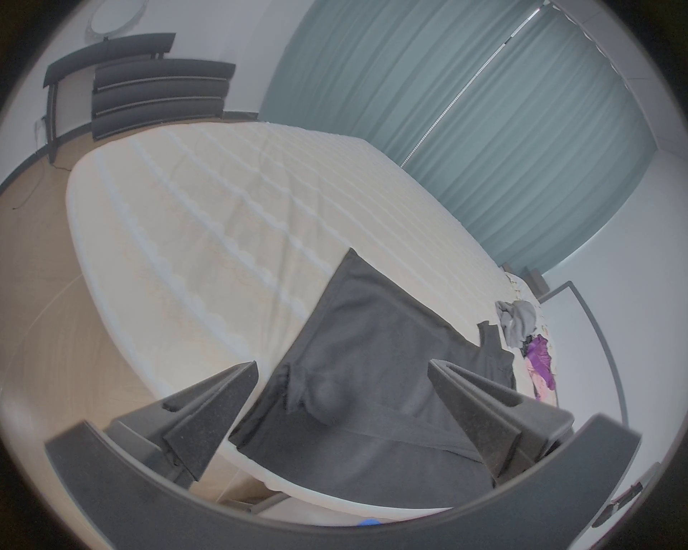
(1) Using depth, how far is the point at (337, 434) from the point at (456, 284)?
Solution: Roughly 48.8 centimeters.
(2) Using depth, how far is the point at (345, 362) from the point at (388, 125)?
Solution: Roughly 173.3 centimeters.
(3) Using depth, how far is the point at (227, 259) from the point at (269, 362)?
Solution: Roughly 12.2 centimeters.
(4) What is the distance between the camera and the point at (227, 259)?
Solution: Roughly 19.0 centimeters.
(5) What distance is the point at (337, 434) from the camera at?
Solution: Roughly 14.4 centimeters.
